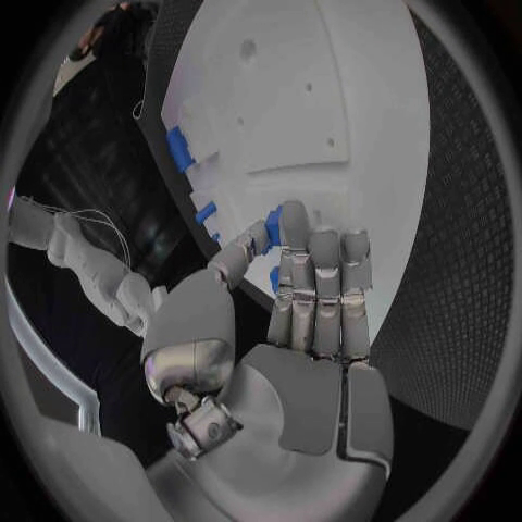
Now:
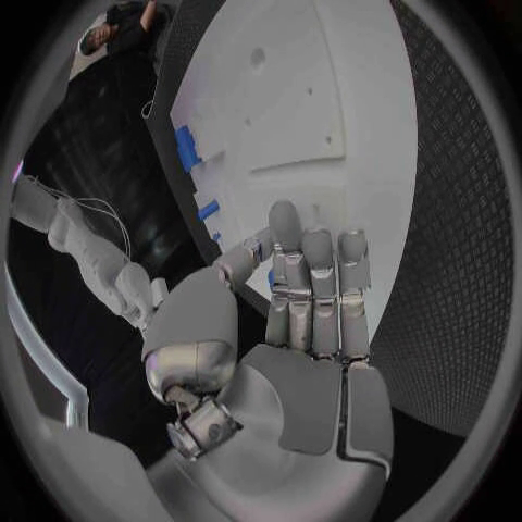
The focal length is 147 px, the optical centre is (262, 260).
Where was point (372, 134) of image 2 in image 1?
[380, 137]
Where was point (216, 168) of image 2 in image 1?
[211, 169]
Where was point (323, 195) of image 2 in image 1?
[325, 201]
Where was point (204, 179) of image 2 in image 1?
[200, 181]
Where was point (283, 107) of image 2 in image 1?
[279, 105]
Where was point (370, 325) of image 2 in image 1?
[371, 326]
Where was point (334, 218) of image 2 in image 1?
[337, 224]
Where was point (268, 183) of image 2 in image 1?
[266, 185]
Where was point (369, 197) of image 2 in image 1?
[374, 204]
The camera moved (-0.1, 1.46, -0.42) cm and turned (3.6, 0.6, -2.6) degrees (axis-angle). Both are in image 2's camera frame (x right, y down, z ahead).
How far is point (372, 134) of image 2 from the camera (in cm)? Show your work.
Same point in image 1: (380, 137)
Lens distortion: too large to triangulate
Depth ≈ 6.4 cm
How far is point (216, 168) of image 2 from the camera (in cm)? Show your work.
Same point in image 1: (211, 169)
Lens distortion: too large to triangulate
Depth ≈ 20.6 cm
